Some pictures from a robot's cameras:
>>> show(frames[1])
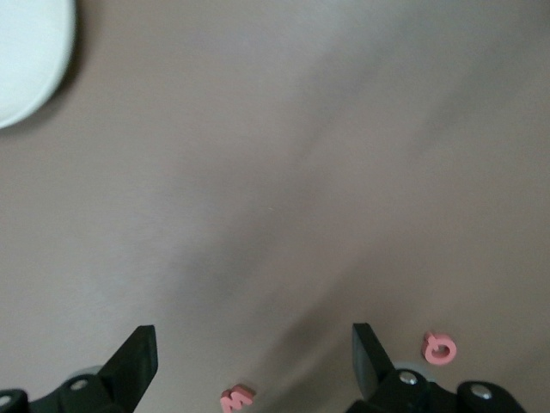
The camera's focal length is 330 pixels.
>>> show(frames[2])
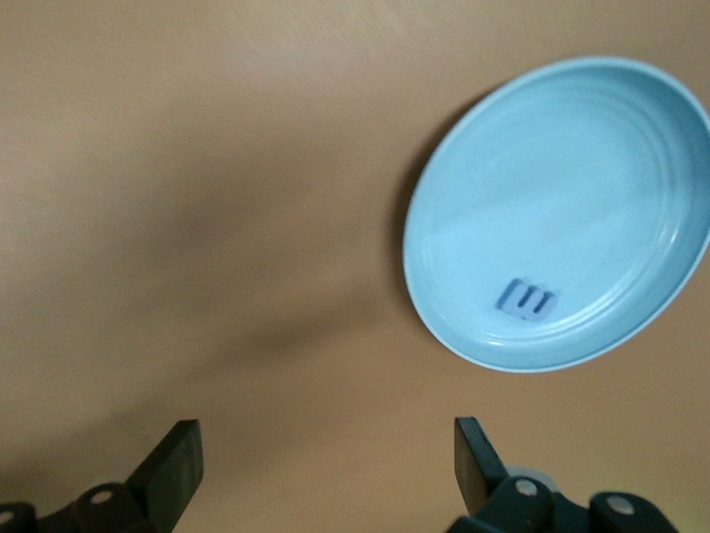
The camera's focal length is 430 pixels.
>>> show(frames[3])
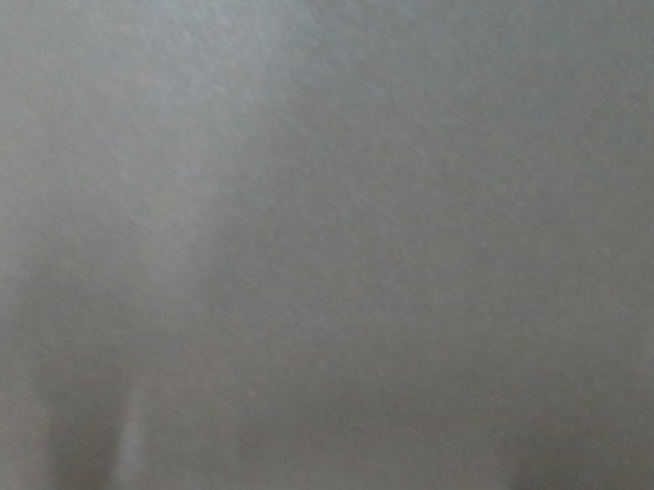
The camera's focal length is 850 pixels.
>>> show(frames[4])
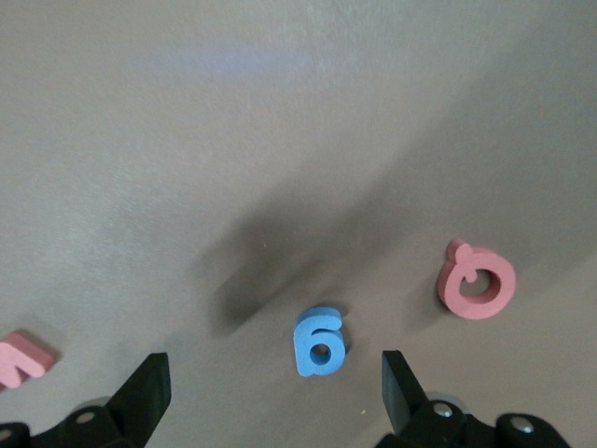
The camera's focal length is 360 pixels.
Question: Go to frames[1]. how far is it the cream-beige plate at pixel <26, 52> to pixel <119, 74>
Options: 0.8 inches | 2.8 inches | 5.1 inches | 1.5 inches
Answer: 2.8 inches

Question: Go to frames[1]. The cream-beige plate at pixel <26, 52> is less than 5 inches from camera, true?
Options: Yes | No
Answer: No

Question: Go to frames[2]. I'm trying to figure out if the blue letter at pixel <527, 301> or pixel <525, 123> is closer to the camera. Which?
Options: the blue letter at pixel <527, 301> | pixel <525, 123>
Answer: pixel <525, 123>

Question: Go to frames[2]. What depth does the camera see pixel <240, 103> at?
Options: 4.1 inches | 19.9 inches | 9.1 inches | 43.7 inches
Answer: 9.1 inches

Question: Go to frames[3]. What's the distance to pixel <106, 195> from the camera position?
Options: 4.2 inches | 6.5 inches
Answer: 6.5 inches

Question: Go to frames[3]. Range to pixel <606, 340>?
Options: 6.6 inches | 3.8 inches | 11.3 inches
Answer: 6.6 inches

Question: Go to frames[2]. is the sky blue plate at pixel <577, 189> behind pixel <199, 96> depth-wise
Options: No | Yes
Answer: Yes

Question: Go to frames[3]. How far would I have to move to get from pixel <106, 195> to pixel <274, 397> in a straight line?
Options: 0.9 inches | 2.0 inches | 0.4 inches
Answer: 2.0 inches

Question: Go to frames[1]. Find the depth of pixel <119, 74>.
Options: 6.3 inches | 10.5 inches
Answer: 10.5 inches

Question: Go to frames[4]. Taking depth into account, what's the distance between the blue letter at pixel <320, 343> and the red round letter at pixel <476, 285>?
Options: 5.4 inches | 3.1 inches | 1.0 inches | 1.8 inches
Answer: 3.1 inches

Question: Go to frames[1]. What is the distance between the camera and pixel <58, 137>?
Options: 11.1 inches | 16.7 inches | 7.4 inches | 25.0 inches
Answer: 11.1 inches

